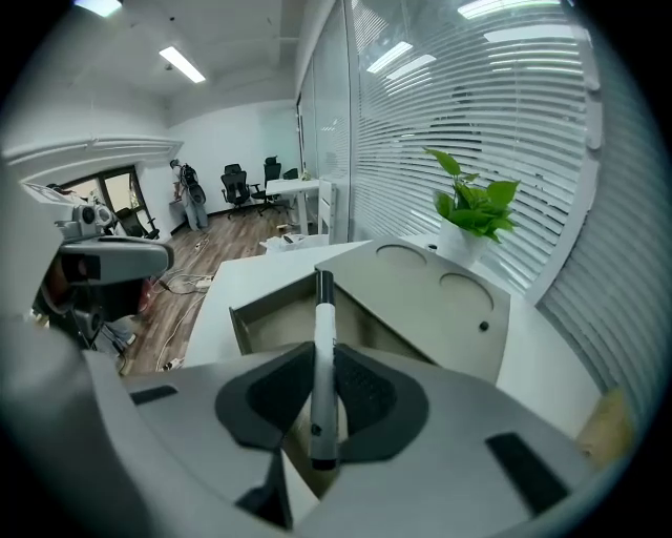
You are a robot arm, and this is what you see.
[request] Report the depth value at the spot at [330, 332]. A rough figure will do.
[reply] 11 cm
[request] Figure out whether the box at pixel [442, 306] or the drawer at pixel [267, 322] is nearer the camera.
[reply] The box
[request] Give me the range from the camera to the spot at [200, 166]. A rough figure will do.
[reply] 255 cm
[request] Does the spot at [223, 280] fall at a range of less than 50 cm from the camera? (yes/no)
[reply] Yes
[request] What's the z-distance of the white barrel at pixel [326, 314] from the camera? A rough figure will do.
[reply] 12 cm
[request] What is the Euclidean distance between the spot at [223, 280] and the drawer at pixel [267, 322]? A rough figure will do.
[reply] 15 cm
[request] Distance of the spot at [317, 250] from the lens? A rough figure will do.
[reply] 35 cm
